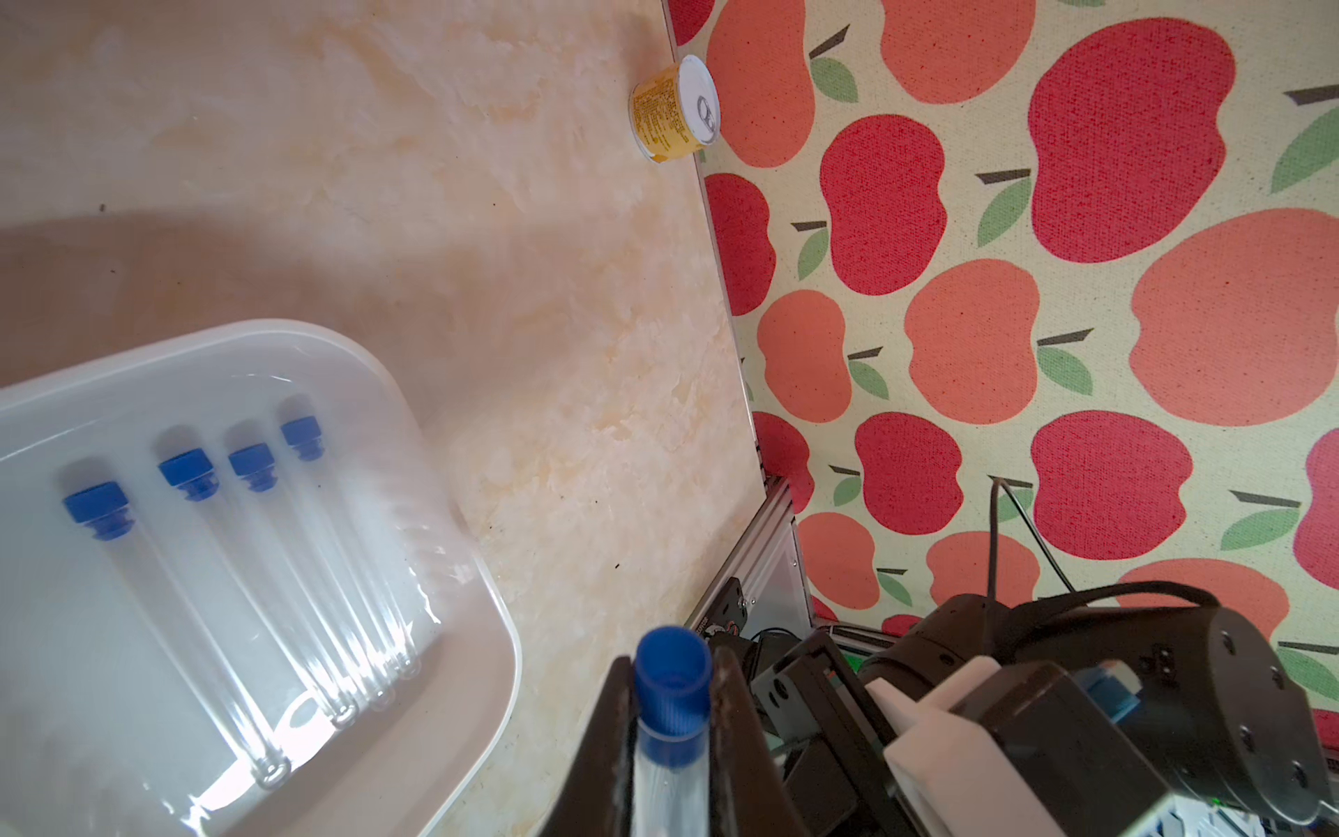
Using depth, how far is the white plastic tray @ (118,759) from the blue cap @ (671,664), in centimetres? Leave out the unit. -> 28
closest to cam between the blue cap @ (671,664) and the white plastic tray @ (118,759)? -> blue cap
